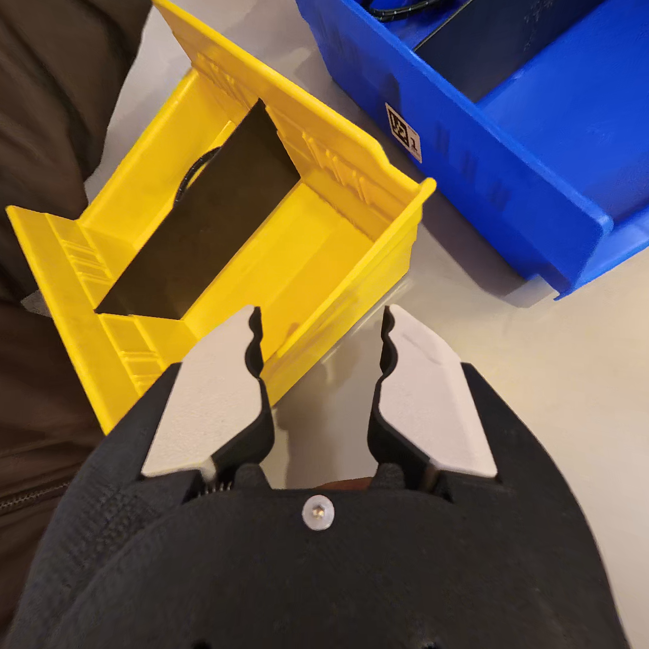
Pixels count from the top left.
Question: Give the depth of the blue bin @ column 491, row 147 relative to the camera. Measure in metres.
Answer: Approximately 0.120 m.

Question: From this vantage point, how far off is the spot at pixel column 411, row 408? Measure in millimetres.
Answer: Roughly 75 mm.

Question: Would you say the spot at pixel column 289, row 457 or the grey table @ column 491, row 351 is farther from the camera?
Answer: The spot at pixel column 289, row 457 is deeper.

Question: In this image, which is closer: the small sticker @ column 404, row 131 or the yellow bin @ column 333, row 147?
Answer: Going with the yellow bin.

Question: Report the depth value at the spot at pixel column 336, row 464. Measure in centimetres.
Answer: Approximately 21.3 cm.

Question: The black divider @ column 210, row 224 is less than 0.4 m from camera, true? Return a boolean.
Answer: true

